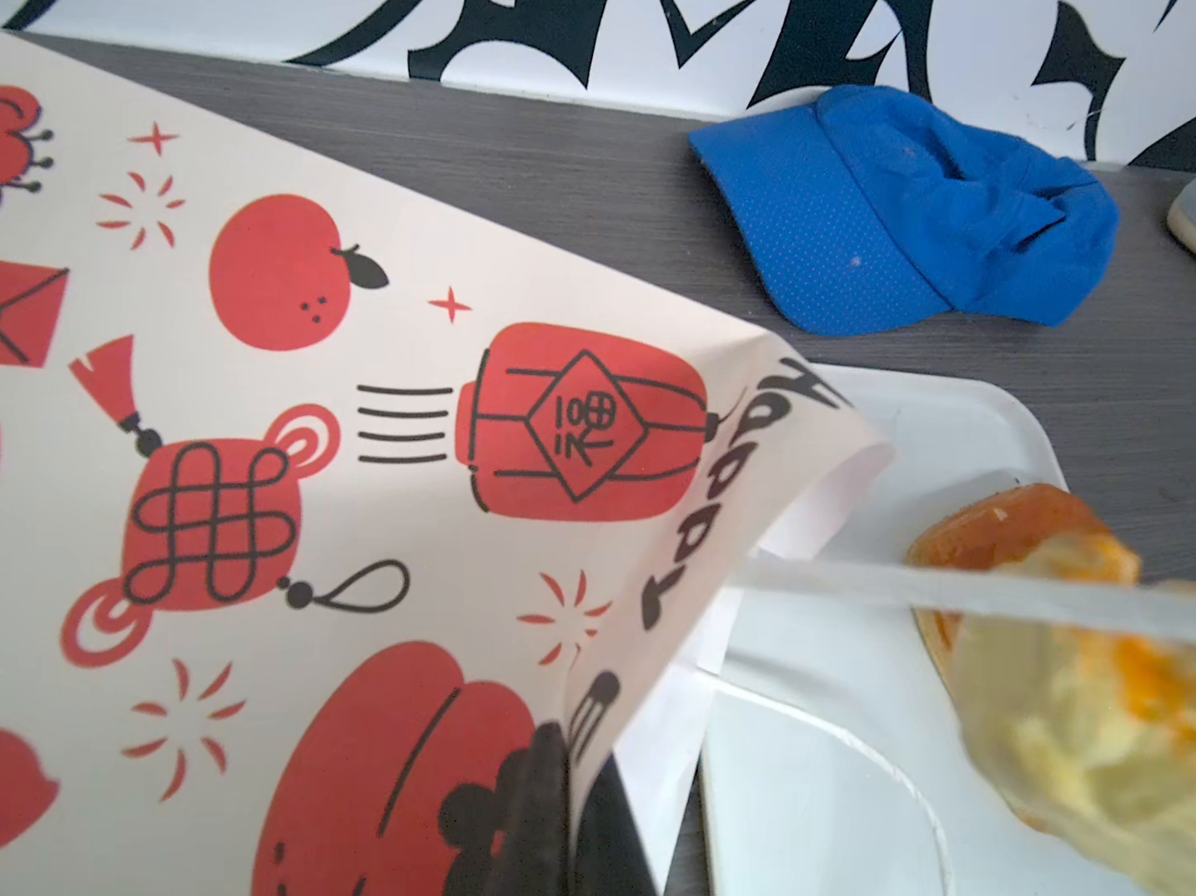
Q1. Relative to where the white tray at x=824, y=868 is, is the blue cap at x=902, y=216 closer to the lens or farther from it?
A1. farther

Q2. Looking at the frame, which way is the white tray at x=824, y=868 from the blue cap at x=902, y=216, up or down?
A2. down

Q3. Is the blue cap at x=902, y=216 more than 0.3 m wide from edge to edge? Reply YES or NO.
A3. NO

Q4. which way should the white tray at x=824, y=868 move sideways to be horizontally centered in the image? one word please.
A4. left

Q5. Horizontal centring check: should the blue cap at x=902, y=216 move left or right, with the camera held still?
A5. left

